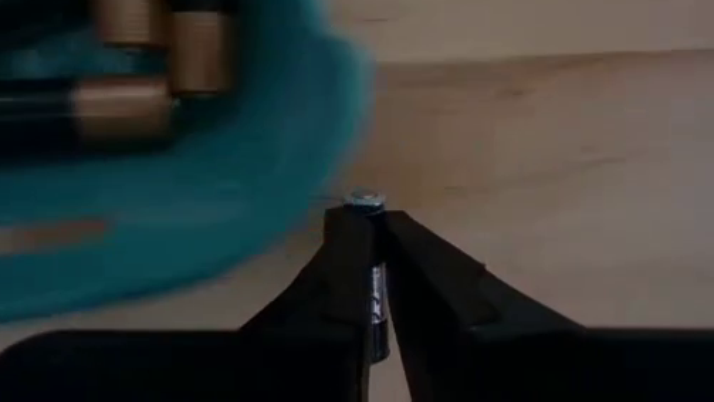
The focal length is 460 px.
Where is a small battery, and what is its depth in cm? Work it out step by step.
Pixel: (108, 112)
Opposite edges: (26, 80), (29, 154)
Apparent span = √((29 − 26)² + (154 − 80)²) = 74 px
Actual span ≈ 1.5 cm
Distance from the camera = focal length × actual span / apparent span = 460 × 1.5 / 74 = 9.3 cm
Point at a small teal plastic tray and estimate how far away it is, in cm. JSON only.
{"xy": [199, 202], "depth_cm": 11.0}
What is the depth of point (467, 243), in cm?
12.6
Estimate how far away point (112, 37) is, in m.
0.090
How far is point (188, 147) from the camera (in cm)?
10.7
